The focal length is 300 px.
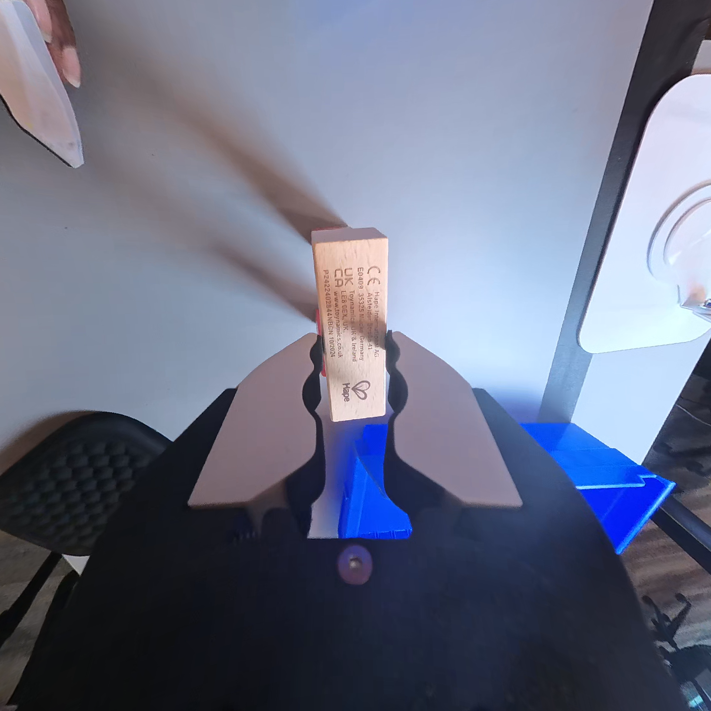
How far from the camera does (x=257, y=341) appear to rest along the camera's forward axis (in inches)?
10.33

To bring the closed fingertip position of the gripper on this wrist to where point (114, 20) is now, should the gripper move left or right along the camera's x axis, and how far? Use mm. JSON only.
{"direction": "left", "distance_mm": 133}

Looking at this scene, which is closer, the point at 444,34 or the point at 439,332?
the point at 444,34

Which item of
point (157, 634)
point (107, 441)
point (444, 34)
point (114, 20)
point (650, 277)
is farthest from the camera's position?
point (650, 277)

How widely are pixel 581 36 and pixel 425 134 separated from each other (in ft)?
0.384

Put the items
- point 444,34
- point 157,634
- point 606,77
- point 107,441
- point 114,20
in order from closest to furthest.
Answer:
point 157,634
point 114,20
point 444,34
point 606,77
point 107,441

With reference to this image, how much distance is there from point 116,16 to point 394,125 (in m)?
0.167

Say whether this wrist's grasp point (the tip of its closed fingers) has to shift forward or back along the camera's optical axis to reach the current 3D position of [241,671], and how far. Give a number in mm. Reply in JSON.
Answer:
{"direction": "back", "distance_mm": 105}

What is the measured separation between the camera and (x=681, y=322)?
0.318 metres

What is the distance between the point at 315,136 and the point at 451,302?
0.168 meters

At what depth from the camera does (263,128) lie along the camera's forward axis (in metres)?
0.197

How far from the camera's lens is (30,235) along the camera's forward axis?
7.99 inches

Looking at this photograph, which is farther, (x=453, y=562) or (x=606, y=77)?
(x=606, y=77)

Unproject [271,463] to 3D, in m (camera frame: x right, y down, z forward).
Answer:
(-0.020, 0.026, 0.071)

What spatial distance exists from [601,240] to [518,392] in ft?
0.537

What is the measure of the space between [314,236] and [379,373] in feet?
0.225

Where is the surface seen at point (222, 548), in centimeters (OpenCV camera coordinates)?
(-2.5, 3.6, 5.5)

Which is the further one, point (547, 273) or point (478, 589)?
point (547, 273)

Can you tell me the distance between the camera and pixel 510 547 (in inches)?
2.17

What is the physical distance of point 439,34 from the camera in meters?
0.188

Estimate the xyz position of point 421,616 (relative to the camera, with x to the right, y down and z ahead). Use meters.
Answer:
(0.010, 0.038, 0.044)

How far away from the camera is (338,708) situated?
3.6 centimetres

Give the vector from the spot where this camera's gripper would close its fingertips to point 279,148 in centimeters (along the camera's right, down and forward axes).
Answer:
(-5.2, -13.2, 5.8)

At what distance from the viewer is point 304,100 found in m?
0.193

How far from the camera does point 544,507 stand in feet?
0.202

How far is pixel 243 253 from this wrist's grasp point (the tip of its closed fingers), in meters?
0.139

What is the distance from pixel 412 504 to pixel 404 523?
392mm
